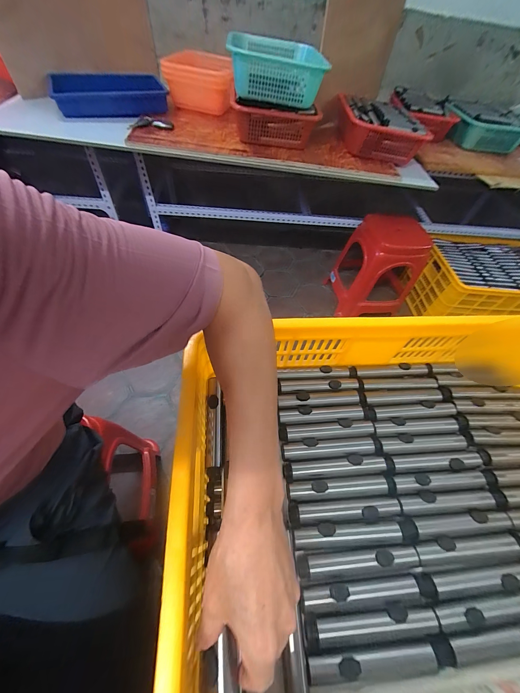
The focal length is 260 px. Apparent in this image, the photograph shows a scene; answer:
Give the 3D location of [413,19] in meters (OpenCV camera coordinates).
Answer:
(0.667, -1.426, 1.138)

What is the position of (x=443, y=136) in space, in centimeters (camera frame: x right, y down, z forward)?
(78.8, -90.3, 112.4)

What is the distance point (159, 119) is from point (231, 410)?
1.027m

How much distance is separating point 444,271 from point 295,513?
1.341 metres

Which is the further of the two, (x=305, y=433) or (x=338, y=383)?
(x=338, y=383)

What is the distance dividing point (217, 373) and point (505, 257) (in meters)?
1.737

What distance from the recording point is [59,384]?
0.715 ft

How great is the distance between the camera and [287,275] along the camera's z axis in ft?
4.862

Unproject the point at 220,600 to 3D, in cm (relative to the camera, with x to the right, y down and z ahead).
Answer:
(-3.2, 20.5, 21.1)

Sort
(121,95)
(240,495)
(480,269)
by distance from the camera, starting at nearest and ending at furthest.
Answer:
(240,495), (121,95), (480,269)

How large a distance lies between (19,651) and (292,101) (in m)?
1.641

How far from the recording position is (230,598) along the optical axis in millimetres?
205

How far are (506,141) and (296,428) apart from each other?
1563 millimetres

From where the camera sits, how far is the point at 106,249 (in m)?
0.182

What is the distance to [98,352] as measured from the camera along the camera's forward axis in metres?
0.222

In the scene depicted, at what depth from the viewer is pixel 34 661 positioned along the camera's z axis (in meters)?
0.627

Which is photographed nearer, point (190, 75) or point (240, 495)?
point (240, 495)

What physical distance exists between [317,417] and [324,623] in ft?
0.779

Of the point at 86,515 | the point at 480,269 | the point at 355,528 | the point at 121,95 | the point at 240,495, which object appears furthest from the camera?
the point at 480,269

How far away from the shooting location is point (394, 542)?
0.337 meters

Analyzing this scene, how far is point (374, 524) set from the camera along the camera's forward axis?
34.8cm

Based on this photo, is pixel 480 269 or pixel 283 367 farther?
pixel 480 269

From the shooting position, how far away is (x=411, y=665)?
28.4 cm
